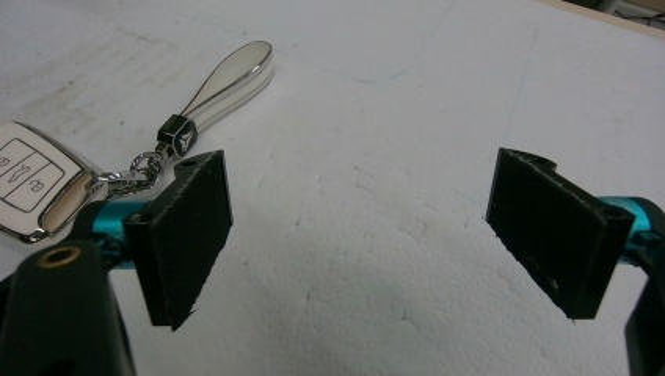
<question>closer one? the tag at x=228, y=74 / the fob at x=35, y=187
Tell me briefly.</question>
<answer>The fob is closer to the camera.</answer>
<question>whats closer to the camera the spot at pixel x=83, y=179 or the spot at pixel x=96, y=46
Tell me briefly.</question>
<answer>It looks like the spot at pixel x=83, y=179 is nearer.</answer>
<question>Which is farther from the spot the photo was taken from, the spot at pixel x=461, y=343 or the spot at pixel x=330, y=44? Tell me briefly.</question>
<answer>The farther one is the spot at pixel x=330, y=44.</answer>
<question>How far does the spot at pixel x=124, y=310 lie from the point of view of this shot in cm? Tell me briefly.</question>
<answer>The depth is 12.3cm.</answer>
<question>Please determine whether the spot at pixel x=623, y=154 is closer to the camera than the spot at pixel x=540, y=325. Return a boolean.</question>
<answer>false</answer>
<question>How far apart are the spot at pixel x=83, y=179 and the spot at pixel x=330, y=44 in real space, point to point in cm? Tell me briefly.</question>
<answer>16.8cm</answer>
<question>How much distance lies between the tag at x=228, y=74 and the fob at x=35, y=187, point to point in cm? Tell me briefly.</question>
<answer>9.8cm</answer>
<question>what is distance between the spot at pixel x=623, y=154 and the spot at pixel x=124, y=310
[cm] Tell me briefly.</question>
<answer>Approximately 25.9cm.</answer>
